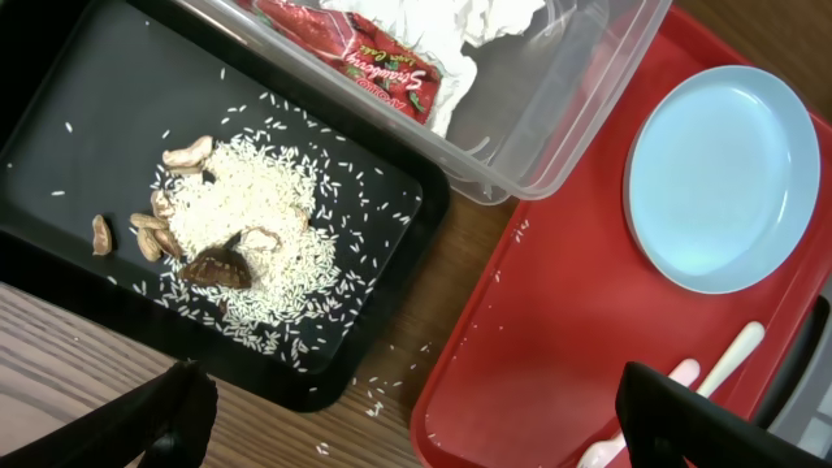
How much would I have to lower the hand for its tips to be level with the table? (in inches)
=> 8.7 inches
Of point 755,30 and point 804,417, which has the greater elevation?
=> point 804,417
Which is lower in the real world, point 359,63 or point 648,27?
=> point 359,63
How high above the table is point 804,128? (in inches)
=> 0.8 inches
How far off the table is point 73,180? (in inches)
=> 0.0 inches
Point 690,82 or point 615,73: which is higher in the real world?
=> point 615,73
